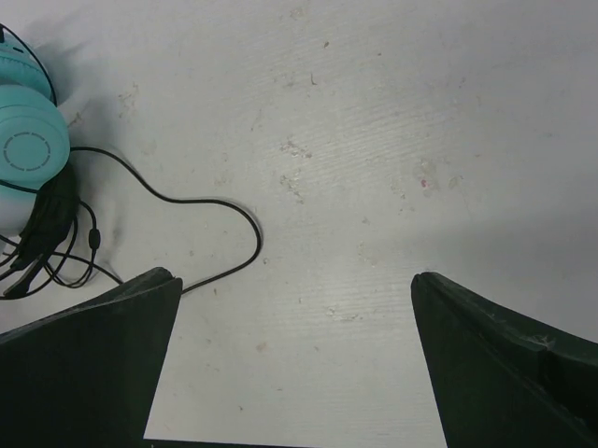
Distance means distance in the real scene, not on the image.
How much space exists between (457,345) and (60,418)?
0.09 meters

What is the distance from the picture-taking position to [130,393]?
10.6 centimetres

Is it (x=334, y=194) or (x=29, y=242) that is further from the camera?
(x=29, y=242)

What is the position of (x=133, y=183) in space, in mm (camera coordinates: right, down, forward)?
(-164, -40, 402)

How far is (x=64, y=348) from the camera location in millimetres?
77

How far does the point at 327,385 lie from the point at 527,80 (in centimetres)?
28.3

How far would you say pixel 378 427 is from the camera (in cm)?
34.1

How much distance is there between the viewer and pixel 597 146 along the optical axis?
0.845 feet

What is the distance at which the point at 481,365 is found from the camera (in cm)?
9.0

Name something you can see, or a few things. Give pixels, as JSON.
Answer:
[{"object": "thin black cable", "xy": [258, 241]}]

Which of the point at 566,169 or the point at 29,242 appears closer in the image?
the point at 566,169

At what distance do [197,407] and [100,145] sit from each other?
11.19 inches

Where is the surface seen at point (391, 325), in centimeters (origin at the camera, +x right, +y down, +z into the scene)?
(7.4, 8.1, 32.4)

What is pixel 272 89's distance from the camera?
1.099ft

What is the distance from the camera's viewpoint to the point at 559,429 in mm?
64

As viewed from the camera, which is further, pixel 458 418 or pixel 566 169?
pixel 566 169

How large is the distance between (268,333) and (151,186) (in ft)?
0.59

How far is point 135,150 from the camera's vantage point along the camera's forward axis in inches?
15.57
